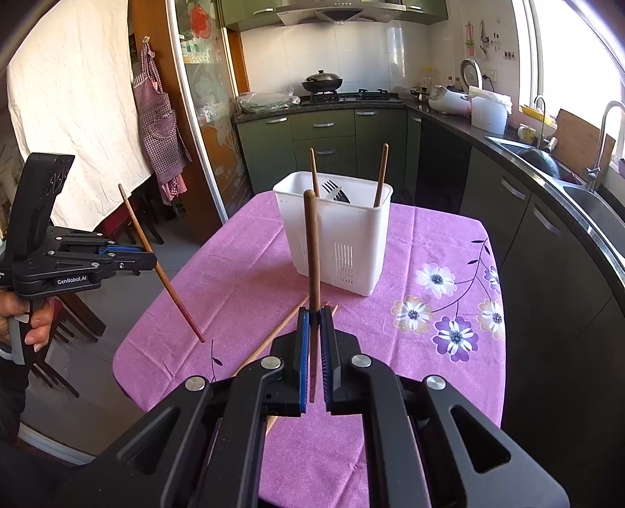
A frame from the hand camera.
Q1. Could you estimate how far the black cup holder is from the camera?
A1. Not in the image.

Q2. I'm trying to tell which is farther from the camera, the surface at (187, 122) or the surface at (201, 317).
A2. The surface at (187, 122).

Q3. Find a fork and give the pixel.
A3. (335, 192)

Q4. At what distance from the camera does the holder seen at (335, 242) appear?
A4. ~30.3 cm.

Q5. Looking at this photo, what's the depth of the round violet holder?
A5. Not in the image.

